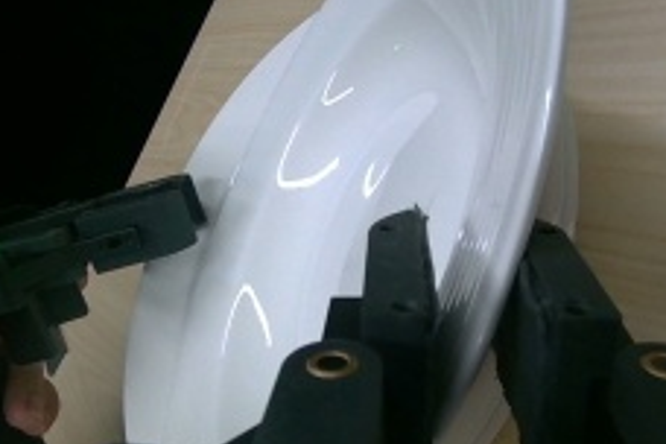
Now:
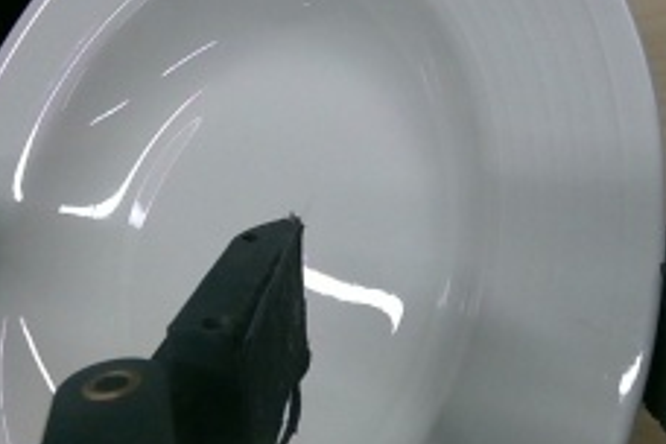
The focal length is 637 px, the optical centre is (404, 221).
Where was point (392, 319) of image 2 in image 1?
hidden
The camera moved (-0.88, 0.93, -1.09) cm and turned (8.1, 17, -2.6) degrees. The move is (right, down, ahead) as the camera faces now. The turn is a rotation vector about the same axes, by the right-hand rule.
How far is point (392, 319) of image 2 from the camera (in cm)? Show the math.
Same point in image 1: hidden, so can't triangulate
Depth ≈ 13.0 cm
